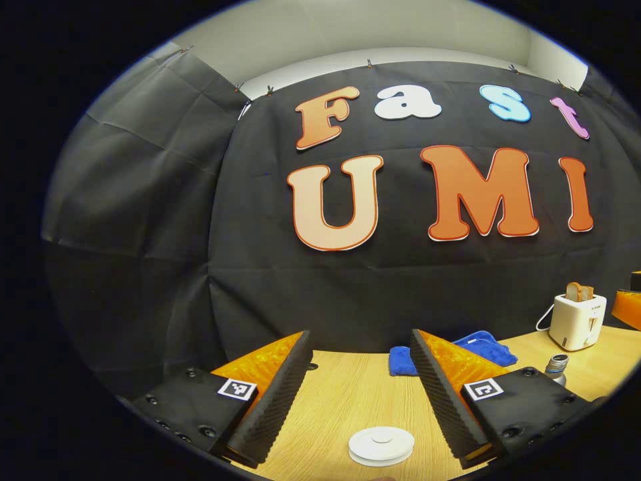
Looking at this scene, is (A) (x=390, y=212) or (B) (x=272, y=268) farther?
(B) (x=272, y=268)

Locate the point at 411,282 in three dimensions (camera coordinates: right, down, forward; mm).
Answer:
(246, 133, 535)

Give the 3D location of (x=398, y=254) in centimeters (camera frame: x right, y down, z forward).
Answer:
(21.1, 4.2, 54.8)

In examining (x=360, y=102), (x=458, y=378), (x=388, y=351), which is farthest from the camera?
(x=360, y=102)

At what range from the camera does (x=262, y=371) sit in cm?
8.9

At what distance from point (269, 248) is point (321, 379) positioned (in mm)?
468

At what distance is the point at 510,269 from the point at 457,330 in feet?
0.85

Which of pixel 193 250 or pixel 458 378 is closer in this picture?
pixel 458 378

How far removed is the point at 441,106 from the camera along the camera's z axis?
516mm

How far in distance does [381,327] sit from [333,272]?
9.20 inches

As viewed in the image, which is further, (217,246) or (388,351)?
(217,246)

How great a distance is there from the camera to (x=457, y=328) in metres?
0.48

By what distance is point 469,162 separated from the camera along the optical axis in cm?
46.3

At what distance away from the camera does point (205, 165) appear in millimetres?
689

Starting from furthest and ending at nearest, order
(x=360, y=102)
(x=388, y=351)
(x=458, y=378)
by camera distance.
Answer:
1. (x=360, y=102)
2. (x=388, y=351)
3. (x=458, y=378)

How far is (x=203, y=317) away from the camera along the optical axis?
624 millimetres

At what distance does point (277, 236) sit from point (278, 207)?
0.358 feet

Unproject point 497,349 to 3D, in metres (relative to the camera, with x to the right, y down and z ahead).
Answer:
(0.452, 0.338, 0.347)

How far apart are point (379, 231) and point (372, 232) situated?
0.062 ft

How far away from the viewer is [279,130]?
2.425 feet

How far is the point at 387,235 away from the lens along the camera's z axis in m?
0.56

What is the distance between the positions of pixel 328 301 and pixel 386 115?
710 millimetres

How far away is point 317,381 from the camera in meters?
0.42
